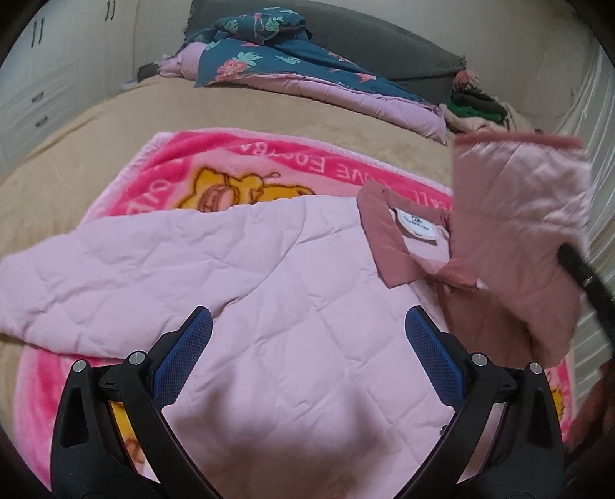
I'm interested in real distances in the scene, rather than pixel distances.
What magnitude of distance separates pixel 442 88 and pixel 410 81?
275 millimetres

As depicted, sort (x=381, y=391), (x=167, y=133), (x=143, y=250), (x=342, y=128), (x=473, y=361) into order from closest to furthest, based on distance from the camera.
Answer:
(x=473, y=361), (x=381, y=391), (x=143, y=250), (x=167, y=133), (x=342, y=128)

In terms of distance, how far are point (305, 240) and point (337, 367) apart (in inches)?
5.85

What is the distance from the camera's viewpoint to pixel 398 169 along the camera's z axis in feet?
1.803

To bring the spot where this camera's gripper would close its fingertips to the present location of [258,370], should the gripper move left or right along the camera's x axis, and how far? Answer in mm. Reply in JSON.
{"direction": "left", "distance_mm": 40}

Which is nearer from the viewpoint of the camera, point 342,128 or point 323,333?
point 323,333

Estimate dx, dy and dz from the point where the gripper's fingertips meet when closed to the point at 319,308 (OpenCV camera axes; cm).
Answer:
(1.3, 3.0, 9.9)

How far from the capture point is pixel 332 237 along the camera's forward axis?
296mm

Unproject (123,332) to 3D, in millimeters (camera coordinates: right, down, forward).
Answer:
(-166, 81, 155)

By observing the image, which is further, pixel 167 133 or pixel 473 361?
pixel 167 133

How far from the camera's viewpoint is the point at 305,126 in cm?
65.3

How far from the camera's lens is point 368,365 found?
201mm

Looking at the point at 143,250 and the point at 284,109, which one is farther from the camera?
the point at 284,109

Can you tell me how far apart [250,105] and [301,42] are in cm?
63.4

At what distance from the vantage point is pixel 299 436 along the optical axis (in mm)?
145

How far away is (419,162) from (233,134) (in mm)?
580

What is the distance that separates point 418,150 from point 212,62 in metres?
0.978

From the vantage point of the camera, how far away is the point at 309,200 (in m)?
0.333

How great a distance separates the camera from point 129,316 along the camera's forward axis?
0.165 metres

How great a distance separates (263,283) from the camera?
0.749 feet

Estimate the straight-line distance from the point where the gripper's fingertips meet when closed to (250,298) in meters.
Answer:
0.097

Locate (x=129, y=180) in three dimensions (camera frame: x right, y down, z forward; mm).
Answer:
(-312, -111, 318)

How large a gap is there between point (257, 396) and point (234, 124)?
25.50 inches

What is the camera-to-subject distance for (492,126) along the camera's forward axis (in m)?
1.041

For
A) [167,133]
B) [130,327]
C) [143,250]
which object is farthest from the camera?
[167,133]

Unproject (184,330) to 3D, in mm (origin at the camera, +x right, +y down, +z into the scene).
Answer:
(-51, 37, 85)

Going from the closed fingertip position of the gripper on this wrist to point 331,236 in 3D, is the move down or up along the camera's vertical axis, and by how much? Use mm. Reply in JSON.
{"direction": "up", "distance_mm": 44}
